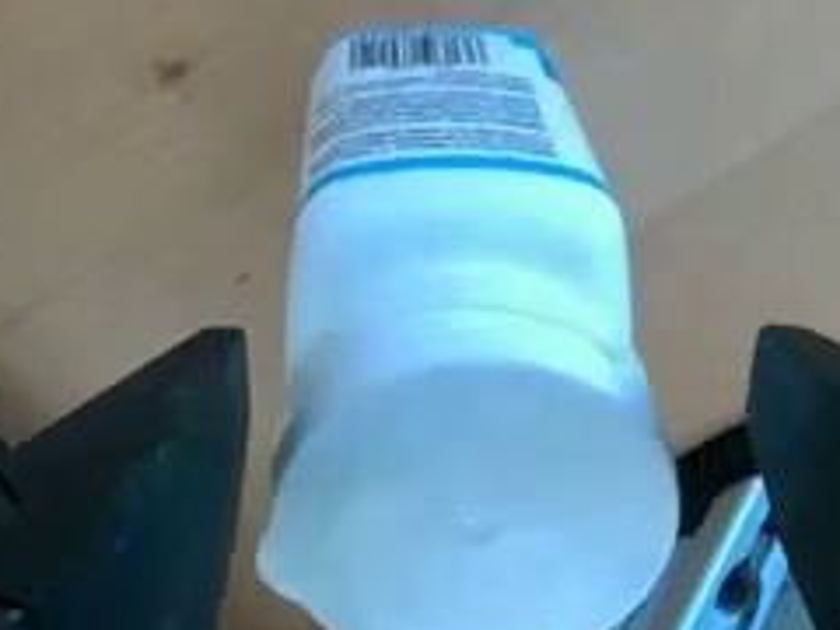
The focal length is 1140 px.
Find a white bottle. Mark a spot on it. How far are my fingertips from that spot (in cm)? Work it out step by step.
Where the fingertips would meet: at (482, 385), depth ≈ 11.0 cm
White bottle: at (474, 523), depth ≈ 10.6 cm
Ahead = object depth - fingertip depth = 10.6 - 11.0 = -0.4 cm
Right of the fingertips ≈ -0.1 cm
Down from the fingertips ≈ 1.3 cm
Distance = √(ahead² + right² + down²) = √((-0.4)² + (-0.1)² + 1.3²) = 1.4 cm
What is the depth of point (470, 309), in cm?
10.8
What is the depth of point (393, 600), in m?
0.109
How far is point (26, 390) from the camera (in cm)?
20.6
